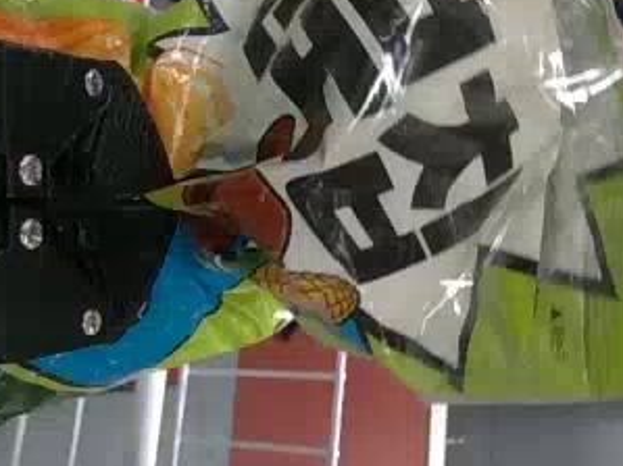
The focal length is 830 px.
Input: the depth at the spot at pixel (311, 132)? Measure in centimeters.
Output: 16.8 cm.
Input: Does the camera see the spot at pixel (603, 173) from a shorter distance than the spot at pixel (146, 450)? Answer yes or no.
Output: Yes.
Input: how far is it the spot at pixel (603, 173) to the spot at pixel (311, 132)
Measure in centimeters.
Output: 5.8 cm.
